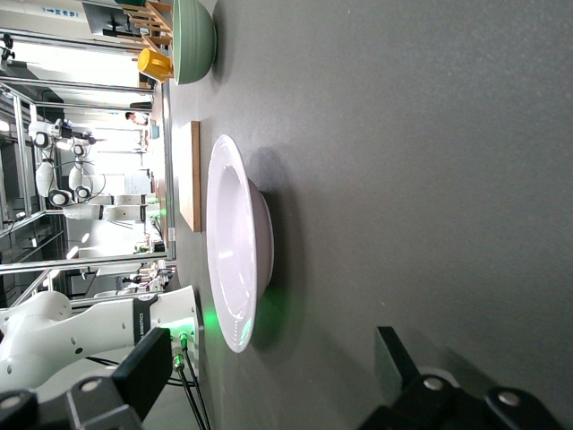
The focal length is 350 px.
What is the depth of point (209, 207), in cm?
44.0
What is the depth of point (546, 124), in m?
0.101
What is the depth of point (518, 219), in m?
0.109
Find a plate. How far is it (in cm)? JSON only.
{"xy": [239, 227], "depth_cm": 39.5}
